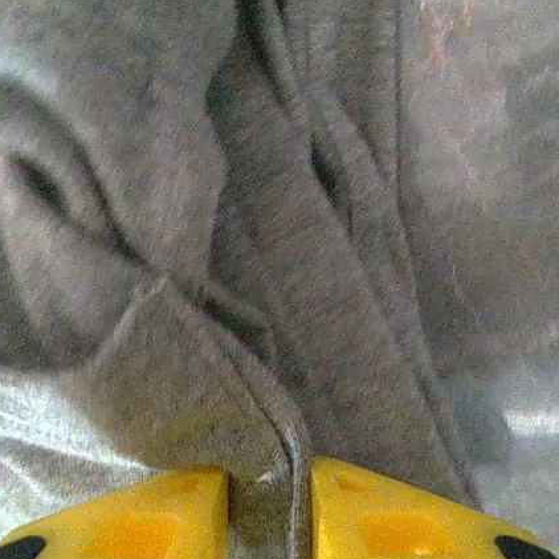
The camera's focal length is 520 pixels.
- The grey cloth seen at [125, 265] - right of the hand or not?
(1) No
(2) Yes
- 1
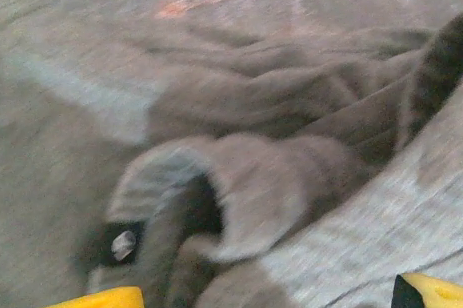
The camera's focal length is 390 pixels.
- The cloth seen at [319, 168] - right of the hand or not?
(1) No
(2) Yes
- 2
